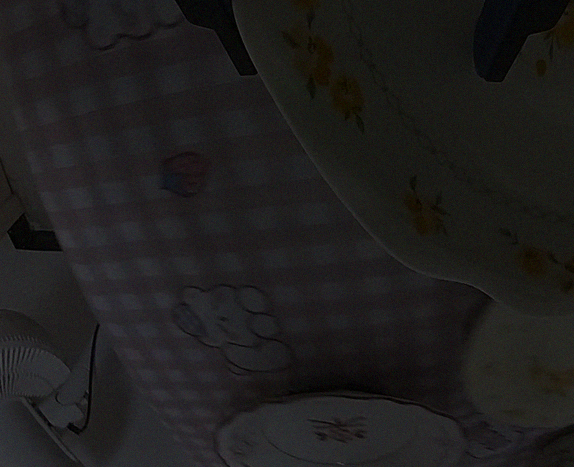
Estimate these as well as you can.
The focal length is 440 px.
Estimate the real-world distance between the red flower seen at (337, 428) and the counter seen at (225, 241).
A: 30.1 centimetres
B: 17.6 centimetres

B

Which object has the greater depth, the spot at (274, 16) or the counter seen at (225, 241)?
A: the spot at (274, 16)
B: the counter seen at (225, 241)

B

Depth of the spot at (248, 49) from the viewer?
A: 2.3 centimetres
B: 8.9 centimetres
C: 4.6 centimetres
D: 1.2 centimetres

B

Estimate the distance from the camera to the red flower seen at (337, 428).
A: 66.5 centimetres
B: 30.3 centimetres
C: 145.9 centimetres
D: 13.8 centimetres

B

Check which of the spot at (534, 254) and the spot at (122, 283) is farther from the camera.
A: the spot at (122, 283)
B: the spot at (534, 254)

A

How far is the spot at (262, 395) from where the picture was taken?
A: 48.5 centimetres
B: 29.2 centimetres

B

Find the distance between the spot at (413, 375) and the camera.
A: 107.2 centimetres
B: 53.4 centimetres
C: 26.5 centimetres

C

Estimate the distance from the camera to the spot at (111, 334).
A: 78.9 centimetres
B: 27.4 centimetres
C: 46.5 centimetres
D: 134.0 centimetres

B

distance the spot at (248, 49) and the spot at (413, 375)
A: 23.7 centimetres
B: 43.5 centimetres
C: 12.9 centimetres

A

